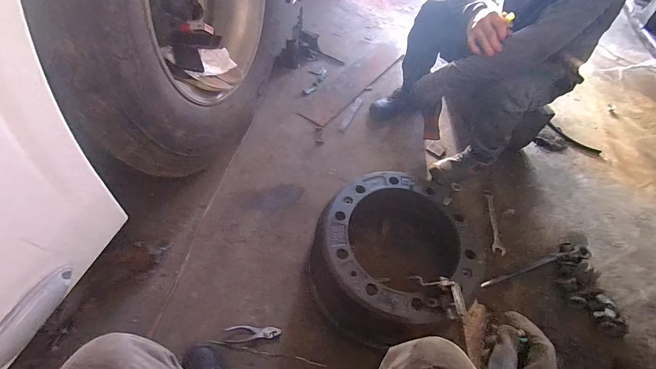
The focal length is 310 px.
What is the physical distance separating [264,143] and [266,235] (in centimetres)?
40.4

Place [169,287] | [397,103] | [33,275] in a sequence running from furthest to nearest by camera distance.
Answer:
[397,103] → [169,287] → [33,275]

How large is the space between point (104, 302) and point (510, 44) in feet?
4.416

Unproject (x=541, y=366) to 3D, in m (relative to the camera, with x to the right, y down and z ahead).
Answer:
(0.249, 0.212, 0.357)

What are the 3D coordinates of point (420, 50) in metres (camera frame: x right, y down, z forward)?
(0.350, -0.507, 1.162)

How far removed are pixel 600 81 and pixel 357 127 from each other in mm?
1406

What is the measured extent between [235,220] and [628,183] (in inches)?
62.21

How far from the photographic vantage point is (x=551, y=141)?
53.15 inches

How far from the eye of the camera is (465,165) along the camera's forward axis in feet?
3.763

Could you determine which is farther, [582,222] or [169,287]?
[582,222]

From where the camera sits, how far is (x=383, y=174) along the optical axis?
876 mm

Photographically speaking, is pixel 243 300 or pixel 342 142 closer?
pixel 243 300

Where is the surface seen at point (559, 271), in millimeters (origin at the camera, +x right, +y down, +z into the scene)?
(745, 279, 987)

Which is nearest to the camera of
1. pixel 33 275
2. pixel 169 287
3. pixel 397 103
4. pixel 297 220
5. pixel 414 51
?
pixel 33 275

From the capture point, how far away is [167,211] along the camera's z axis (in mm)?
1008

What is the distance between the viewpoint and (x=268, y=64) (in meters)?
1.291

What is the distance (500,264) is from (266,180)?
0.861m

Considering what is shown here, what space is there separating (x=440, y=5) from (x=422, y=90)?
0.302 metres

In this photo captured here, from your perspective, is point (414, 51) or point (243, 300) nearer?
point (243, 300)

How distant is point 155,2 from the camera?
0.796m

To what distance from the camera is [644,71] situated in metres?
1.794

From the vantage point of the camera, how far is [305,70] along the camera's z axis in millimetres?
1520

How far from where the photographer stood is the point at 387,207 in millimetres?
983
